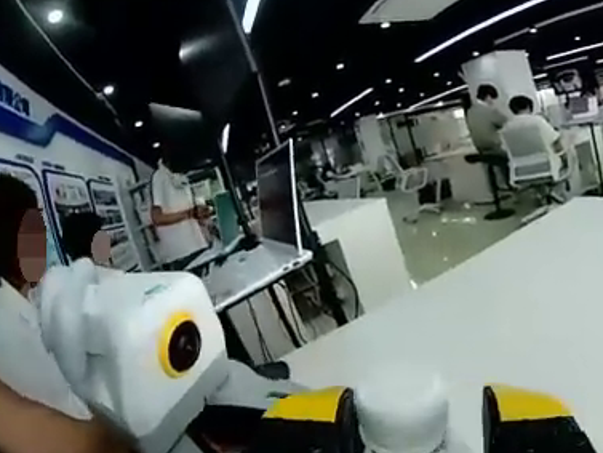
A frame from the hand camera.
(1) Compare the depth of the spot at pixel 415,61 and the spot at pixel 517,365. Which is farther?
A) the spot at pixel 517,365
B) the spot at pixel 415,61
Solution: B)
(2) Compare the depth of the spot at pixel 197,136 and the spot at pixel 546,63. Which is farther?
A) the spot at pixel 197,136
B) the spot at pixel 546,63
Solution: B)
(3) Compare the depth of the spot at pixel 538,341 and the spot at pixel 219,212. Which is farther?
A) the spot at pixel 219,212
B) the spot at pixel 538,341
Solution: A)
